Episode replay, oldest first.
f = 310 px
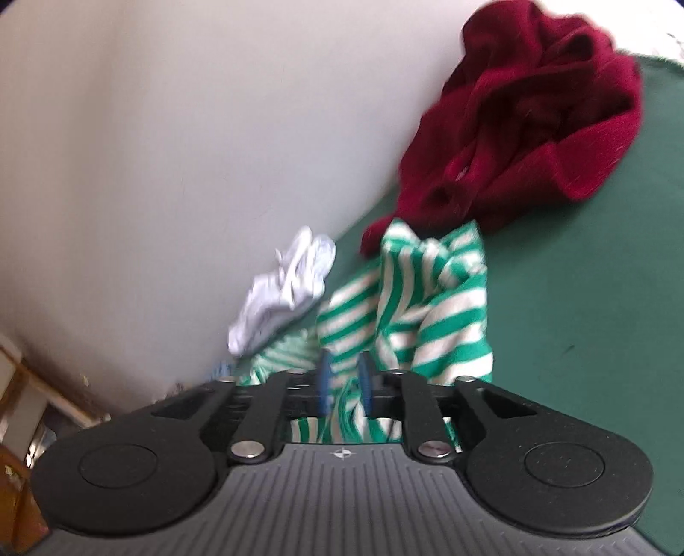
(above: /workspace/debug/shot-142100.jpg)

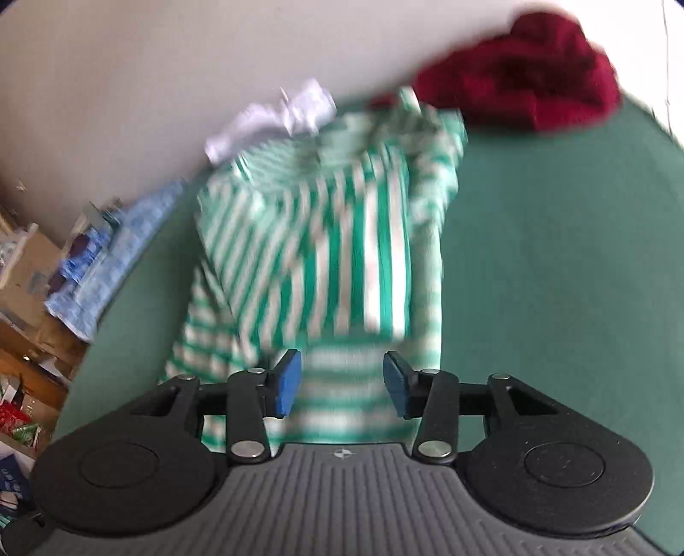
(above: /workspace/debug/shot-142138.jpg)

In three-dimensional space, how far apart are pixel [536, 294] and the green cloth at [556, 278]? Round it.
Just about 0.02 metres.
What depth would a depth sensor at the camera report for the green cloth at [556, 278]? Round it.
Its depth is about 0.18 metres.
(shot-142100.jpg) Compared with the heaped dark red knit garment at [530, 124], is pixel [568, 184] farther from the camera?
no
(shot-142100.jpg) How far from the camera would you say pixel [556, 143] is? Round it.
It's 0.18 metres away.
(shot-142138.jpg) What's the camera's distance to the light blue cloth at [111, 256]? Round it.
Maybe 0.62 metres.
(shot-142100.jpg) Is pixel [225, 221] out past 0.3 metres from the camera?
yes
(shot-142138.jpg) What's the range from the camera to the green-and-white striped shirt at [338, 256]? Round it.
It's about 0.23 metres away.
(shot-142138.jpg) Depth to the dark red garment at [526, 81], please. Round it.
0.27 metres or so.
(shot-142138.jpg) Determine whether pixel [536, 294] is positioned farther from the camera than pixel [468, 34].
no
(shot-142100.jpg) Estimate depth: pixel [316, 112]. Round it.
The depth is 0.42 metres.
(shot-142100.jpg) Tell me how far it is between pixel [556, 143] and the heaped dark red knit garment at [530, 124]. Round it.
Looks like 0.03 metres.
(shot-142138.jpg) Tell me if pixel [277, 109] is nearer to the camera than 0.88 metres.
yes
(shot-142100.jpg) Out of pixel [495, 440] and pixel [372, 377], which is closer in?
Pixel [495, 440] is in front.
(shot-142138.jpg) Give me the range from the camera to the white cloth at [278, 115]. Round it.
The white cloth at [278, 115] sits about 0.49 metres away.
